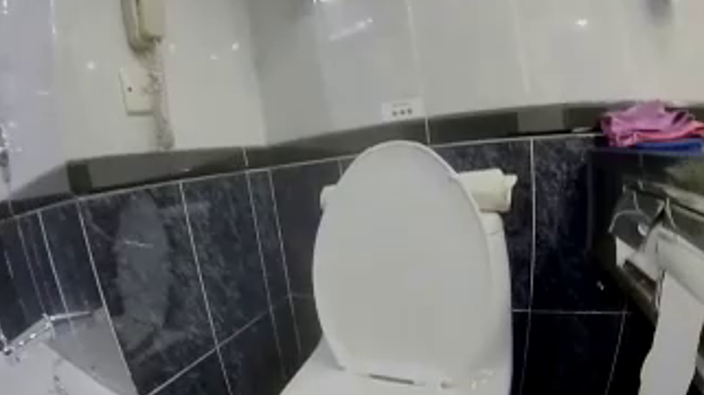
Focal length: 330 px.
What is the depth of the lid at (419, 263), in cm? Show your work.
Real size ≈ 33.3 cm
Edges: (314, 263), (490, 263)
Size in pixels = 490 - 314 = 176 px
Depth = focal length × real size / size in pixels = 330 × 33.3 / 176 = 62.4 cm
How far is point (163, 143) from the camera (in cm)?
60.8
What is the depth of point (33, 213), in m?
0.628
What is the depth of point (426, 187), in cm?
57.2
